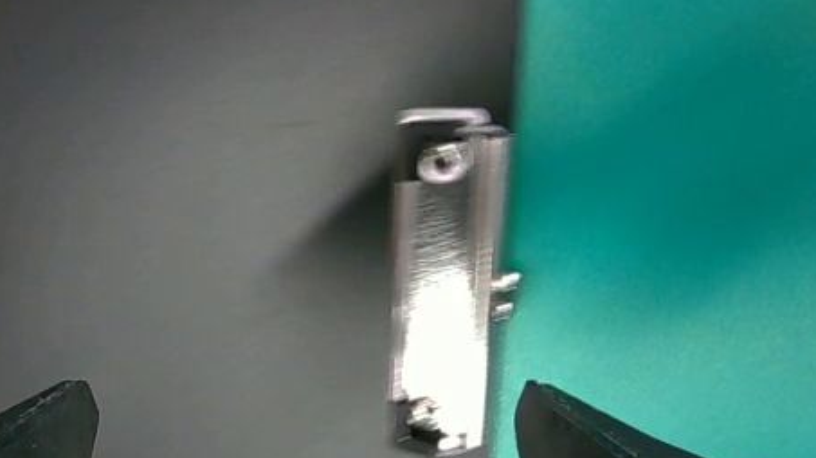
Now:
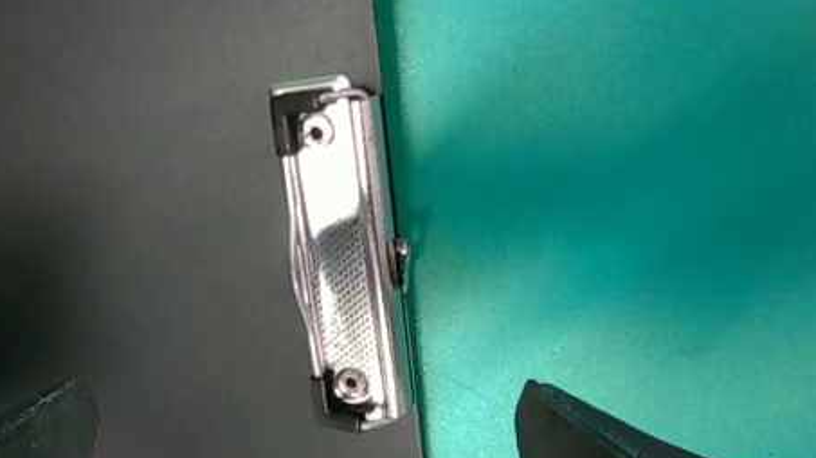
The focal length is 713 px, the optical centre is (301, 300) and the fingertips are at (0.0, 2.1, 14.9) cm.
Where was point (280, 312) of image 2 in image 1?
[352, 335]
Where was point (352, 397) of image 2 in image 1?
[430, 424]
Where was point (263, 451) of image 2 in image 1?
out of view
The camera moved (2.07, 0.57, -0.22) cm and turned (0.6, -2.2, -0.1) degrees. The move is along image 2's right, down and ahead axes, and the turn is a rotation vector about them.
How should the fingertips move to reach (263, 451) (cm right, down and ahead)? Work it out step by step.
Same point in image 1: out of view, so can't triangulate
Depth by eye ≈ 25.3 cm
Right of the camera = (x - centre x) × depth / focal length = (263 - 301) × 25.3 / 713 = -1.3 cm
Down from the camera = (y - centre y) × depth / focal length = (451 - 300) × 25.3 / 713 = 5.4 cm
From the fingertips = (right, down, depth) - fingertips = (-1.3, 5.4, 25.3) - (0.0, 2.1, 14.9) = (-1.3, 3.3, 10.4) cm
Is that point where the fingertips would close? no
